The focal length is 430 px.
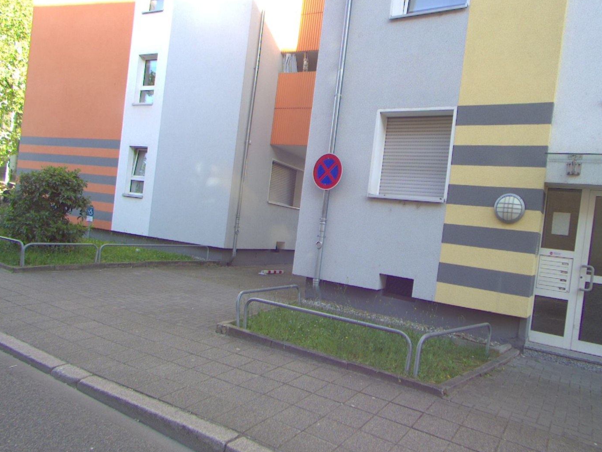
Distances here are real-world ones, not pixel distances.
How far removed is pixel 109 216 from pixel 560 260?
13.1 metres

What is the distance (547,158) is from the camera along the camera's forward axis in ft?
17.9

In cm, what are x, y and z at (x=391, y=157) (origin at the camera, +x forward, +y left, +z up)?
(704, -151, 110)

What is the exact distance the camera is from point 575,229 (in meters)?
5.59

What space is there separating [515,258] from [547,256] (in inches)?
21.7

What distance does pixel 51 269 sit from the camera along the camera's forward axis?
28.6ft

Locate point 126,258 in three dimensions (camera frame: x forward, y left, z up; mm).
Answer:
(10356, 4081, -741)

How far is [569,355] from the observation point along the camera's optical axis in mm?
5297

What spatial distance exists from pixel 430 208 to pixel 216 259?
24.6 ft

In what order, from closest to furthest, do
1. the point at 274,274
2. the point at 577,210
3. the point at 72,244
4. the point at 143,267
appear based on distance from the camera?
the point at 577,210 → the point at 72,244 → the point at 143,267 → the point at 274,274

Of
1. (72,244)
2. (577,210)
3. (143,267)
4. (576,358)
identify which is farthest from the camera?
(143,267)

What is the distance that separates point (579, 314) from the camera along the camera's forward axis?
5.49 m

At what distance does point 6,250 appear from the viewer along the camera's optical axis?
953 cm

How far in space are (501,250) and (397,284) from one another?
172cm

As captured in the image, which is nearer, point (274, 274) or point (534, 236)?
point (534, 236)

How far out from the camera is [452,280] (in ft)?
19.8

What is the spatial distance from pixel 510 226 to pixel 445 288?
122 cm

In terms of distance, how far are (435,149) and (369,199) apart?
128cm

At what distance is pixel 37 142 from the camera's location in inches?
643

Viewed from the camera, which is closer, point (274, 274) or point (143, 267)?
point (143, 267)

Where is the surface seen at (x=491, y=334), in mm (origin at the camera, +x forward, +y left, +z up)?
(5802, -2679, -1457)

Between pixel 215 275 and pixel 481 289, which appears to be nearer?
pixel 481 289

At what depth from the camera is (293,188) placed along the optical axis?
15.6 meters
